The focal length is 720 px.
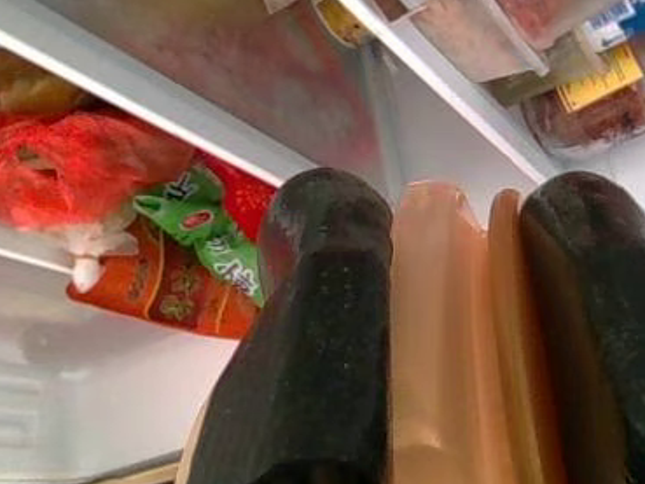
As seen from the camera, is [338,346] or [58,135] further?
[58,135]

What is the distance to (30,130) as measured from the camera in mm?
545

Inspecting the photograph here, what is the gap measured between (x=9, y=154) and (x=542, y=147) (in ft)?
1.350

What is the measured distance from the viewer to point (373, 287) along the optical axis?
7.3 centimetres

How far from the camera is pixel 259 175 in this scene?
0.518 m

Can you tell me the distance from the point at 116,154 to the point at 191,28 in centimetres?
12.0

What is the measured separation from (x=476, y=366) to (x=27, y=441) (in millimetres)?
892

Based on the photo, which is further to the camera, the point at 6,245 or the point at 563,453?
the point at 6,245

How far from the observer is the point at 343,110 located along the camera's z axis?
2.186 feet

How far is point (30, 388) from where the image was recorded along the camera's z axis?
884 mm

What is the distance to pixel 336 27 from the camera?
694mm

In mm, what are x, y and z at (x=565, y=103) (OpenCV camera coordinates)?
(188, -106, 520)

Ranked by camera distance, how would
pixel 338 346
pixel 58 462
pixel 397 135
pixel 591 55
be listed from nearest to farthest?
pixel 338 346
pixel 591 55
pixel 397 135
pixel 58 462

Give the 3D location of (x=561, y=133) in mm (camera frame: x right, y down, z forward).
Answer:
(191, -86, 536)

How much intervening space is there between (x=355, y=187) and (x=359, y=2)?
27.6 centimetres

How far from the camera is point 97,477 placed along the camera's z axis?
0.883m

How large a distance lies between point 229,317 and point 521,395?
665mm

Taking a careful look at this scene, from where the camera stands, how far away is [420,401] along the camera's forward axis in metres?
0.072

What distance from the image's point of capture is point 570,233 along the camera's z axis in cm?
7.7

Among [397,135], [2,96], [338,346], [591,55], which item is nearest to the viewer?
[338,346]

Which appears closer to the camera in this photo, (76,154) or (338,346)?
(338,346)

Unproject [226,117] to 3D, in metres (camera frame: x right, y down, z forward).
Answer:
(-0.066, -0.087, 0.496)

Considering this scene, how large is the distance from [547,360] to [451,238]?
0.022 m
